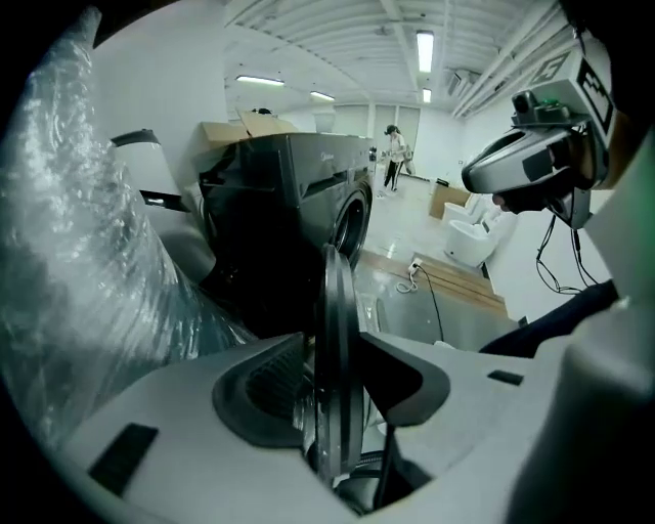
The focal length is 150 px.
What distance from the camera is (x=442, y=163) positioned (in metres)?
3.743

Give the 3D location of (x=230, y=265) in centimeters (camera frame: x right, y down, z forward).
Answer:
(-38.8, 2.8, 54.7)

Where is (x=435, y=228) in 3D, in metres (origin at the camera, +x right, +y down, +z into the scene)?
(1.729, -0.487, 2.191)

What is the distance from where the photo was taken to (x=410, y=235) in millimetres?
2004

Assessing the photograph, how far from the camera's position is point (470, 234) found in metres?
1.401

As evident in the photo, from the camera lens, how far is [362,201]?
0.633 metres

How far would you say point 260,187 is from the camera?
0.297 meters

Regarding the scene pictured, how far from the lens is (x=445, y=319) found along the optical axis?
799 mm

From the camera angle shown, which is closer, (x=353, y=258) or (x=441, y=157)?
(x=353, y=258)

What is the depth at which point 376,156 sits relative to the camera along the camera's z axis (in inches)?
21.34

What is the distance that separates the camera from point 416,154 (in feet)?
13.689

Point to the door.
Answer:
(335, 306)

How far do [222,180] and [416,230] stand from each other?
7.826 feet

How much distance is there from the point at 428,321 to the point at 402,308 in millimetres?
180

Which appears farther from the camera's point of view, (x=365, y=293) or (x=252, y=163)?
(x=365, y=293)

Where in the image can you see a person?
(394, 154)

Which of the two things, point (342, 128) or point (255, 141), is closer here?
point (255, 141)

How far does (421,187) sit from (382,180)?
1.581 meters

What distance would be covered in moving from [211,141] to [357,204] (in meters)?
1.147
